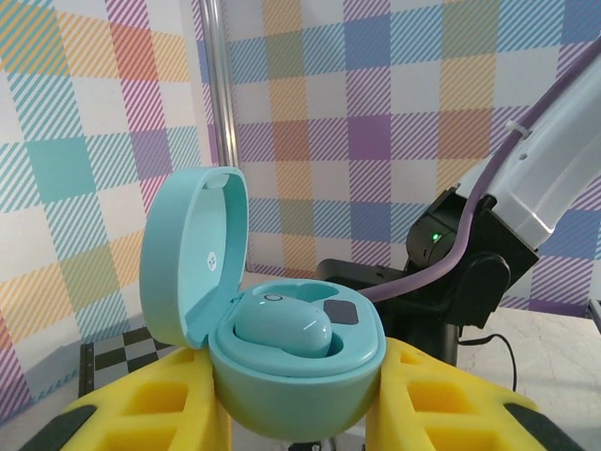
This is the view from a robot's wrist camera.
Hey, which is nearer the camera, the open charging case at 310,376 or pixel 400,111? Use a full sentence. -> The nearer to the camera, of the open charging case at 310,376 and pixel 400,111, is the open charging case at 310,376.
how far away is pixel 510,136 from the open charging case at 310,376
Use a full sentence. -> As the crow flies, the open charging case at 310,376 to pixel 510,136 is 26.7 centimeters.
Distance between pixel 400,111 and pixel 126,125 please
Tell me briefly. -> Straight-line distance, pixel 400,111 to pixel 126,125: 50.4 centimeters.
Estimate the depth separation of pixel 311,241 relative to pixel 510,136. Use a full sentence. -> The range offset of pixel 311,241 beyond pixel 510,136 is 60.9 centimeters.
